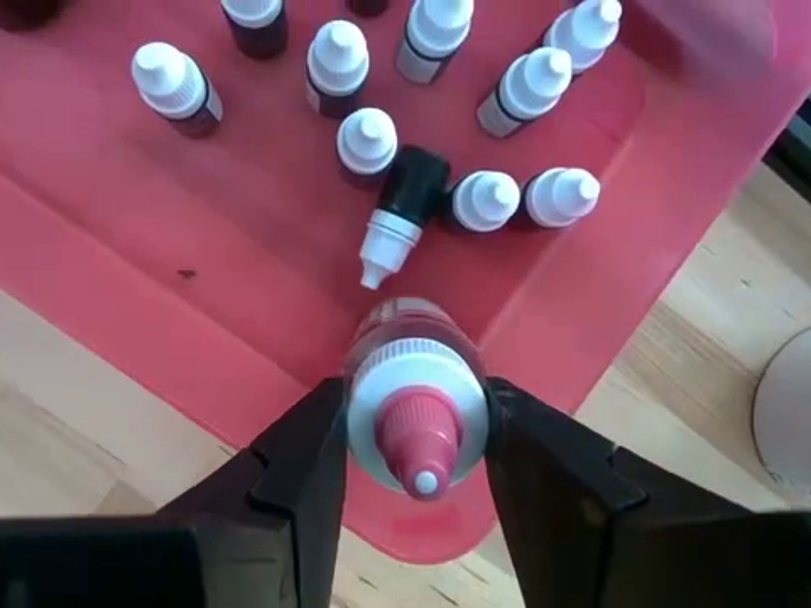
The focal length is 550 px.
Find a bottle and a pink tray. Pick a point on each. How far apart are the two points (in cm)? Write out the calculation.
Bottle: at (176, 90), depth ≈ 14.5 cm
Pink tray: at (173, 244), depth ≈ 18.7 cm
Offset across the image ≈ 3.9 cm
Depth offset = 18.7 - 14.5 = 4.2 cm
Distance = √(offset across the image² + depth offset²) = √(3.9² + 4.2²) = 5.7 cm
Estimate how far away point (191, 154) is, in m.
0.19
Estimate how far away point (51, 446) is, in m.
0.19
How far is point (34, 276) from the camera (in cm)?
13.5
